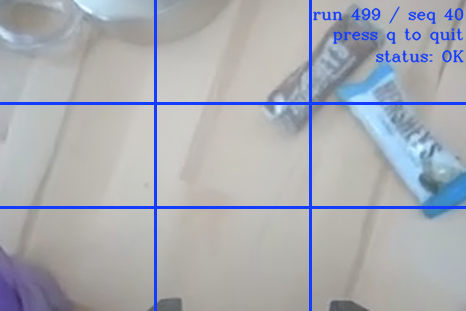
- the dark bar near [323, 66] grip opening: 1.0 inches.
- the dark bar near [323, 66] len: 3.1 inches.
